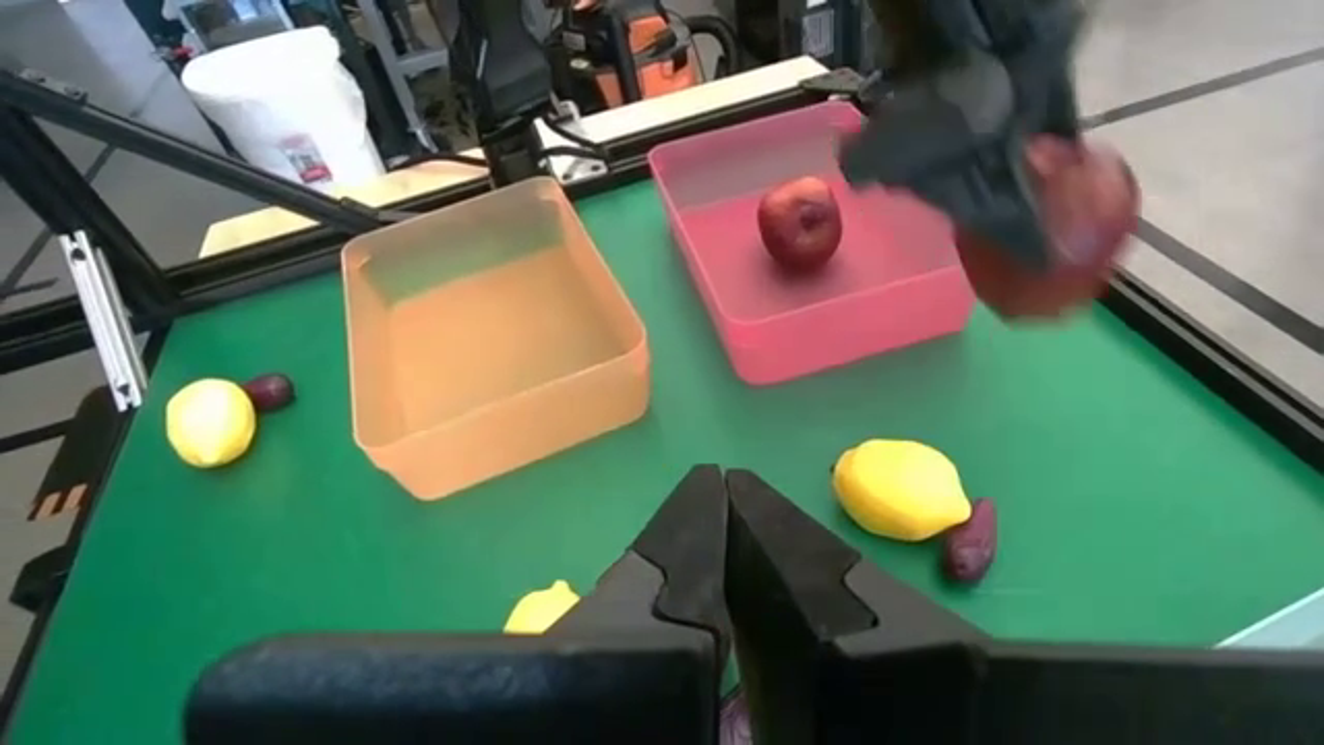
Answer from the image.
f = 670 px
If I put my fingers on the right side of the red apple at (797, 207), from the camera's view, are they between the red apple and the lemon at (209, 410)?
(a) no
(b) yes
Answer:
(a) no
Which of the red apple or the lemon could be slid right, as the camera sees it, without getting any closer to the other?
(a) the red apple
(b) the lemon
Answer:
(a) the red apple
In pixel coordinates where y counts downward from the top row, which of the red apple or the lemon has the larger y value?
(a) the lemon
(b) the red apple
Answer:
(a) the lemon
